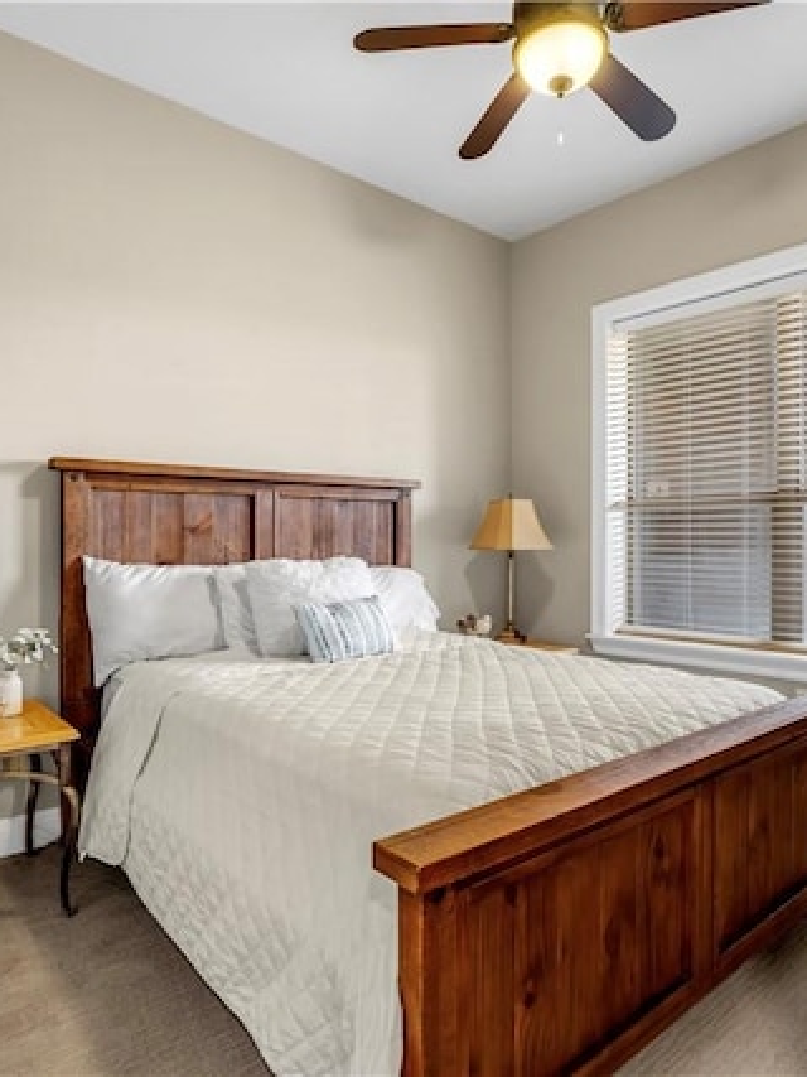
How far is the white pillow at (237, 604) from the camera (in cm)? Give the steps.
Edges: (227, 565), (239, 652)
Actual span ~ 34.2 cm
Span in the image = sqrt((239 - 227)**2 + (652 - 565)**2) = 88 px
Focal length ~ 730 px
Distance = focal length * actual span / span in the image = 730 * 34.2 / 88 = 283.7 cm
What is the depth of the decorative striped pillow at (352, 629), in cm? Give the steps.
Edges: (302, 636), (390, 622)
Actual span ~ 33.1 cm
Span in the image = sqrt((390 - 302)**2 + (636 - 622)**2) = 89 px
Distance = focal length * actual span / span in the image = 730 * 33.1 / 89 = 271.5 cm
